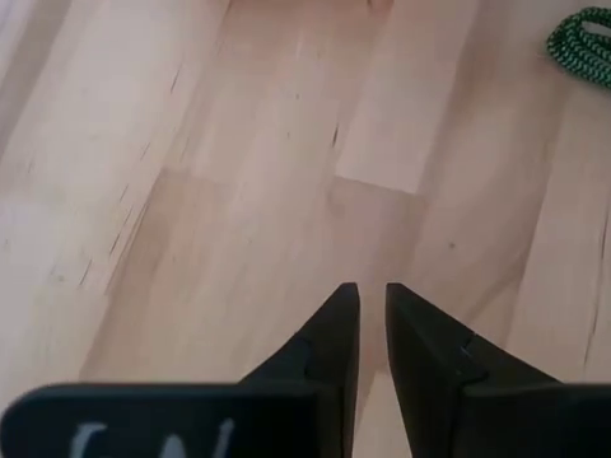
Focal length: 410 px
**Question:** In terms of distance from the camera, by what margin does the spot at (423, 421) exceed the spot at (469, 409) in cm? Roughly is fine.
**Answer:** 2 cm

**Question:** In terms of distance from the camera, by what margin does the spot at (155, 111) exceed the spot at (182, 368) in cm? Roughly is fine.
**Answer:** 4 cm

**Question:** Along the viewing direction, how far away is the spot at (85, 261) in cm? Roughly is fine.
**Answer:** 23 cm

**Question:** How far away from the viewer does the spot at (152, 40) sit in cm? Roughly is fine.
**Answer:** 25 cm

